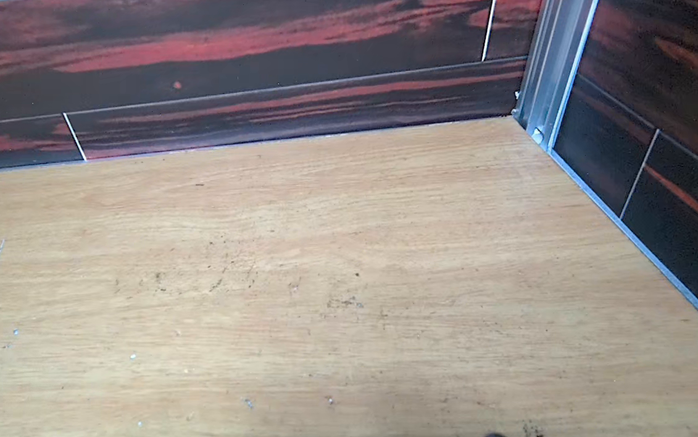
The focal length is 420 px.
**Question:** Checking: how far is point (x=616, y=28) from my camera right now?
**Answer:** Approx. 42 cm

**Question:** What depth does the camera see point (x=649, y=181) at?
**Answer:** Approx. 39 cm

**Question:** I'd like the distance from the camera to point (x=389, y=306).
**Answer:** Approx. 27 cm

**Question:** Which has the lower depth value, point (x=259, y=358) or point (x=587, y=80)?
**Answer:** Point (x=259, y=358)

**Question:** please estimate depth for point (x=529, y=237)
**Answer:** Approx. 33 cm

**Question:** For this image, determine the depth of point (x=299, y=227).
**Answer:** Approx. 33 cm

